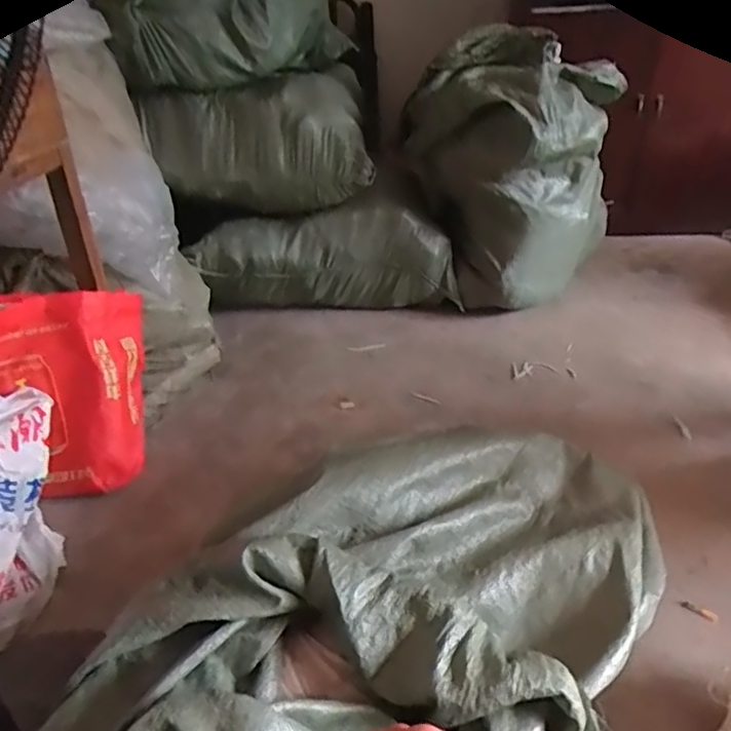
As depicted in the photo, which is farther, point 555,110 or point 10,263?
point 555,110

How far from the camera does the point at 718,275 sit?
6.549ft

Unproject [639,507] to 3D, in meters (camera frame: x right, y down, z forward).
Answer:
(0.430, 0.223, 0.970)

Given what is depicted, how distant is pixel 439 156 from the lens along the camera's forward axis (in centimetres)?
164.8

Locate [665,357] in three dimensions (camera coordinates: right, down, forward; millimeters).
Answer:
(782, -20, 1608)

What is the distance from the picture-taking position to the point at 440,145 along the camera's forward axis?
5.460ft

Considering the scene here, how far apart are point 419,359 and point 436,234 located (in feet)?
1.249

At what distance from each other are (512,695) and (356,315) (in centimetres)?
130.7

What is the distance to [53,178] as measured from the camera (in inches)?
42.03

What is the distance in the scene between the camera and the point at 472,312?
1.845 m

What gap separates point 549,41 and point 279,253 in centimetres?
95.9

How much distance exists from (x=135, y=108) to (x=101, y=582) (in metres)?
1.076

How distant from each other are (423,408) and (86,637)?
0.833m

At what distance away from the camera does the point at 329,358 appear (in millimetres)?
1697

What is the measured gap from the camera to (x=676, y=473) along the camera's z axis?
1.224 metres

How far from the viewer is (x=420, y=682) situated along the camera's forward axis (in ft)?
2.367

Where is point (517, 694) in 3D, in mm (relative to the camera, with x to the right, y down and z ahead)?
(162, 350, 657)

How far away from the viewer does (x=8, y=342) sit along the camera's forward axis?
111.3cm

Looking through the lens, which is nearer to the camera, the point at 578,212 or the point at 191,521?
the point at 191,521

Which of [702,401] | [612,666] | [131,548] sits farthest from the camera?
[702,401]

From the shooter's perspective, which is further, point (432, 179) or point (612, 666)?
point (432, 179)

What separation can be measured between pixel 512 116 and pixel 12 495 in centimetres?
133.1

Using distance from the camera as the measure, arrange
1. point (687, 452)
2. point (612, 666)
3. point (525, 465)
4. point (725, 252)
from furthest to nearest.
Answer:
1. point (725, 252)
2. point (687, 452)
3. point (525, 465)
4. point (612, 666)
